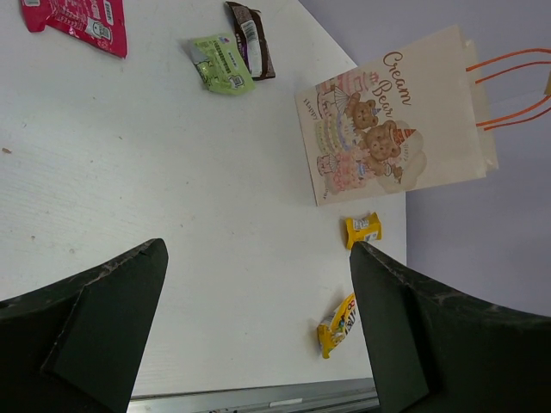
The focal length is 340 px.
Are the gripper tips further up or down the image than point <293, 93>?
In the image, the gripper tips appear further down.
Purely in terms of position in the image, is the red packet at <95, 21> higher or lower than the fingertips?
In the image, the red packet at <95, 21> appears higher than the fingertips.
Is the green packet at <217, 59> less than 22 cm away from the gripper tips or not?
Nope
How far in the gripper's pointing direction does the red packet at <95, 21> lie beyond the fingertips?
I'd say 11.8 in.
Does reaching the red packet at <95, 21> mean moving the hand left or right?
Left, that's it.
